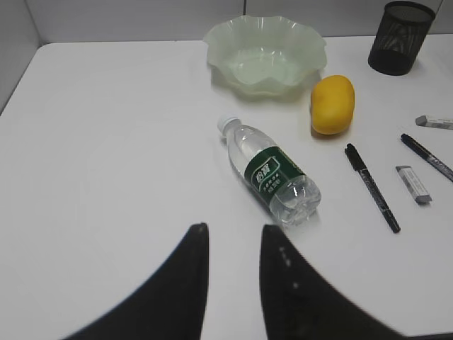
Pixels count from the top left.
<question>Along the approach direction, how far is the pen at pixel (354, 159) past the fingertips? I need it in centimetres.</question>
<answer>34.5</answer>
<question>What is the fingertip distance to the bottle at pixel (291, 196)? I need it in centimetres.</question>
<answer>27.1</answer>
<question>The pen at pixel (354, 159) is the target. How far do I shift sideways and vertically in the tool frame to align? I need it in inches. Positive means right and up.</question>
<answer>[+6.7, -3.8]</answer>
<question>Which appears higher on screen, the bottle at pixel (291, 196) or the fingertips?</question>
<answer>the bottle at pixel (291, 196)</answer>
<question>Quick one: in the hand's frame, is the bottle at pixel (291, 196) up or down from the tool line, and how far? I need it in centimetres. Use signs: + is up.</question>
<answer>-10.1</answer>
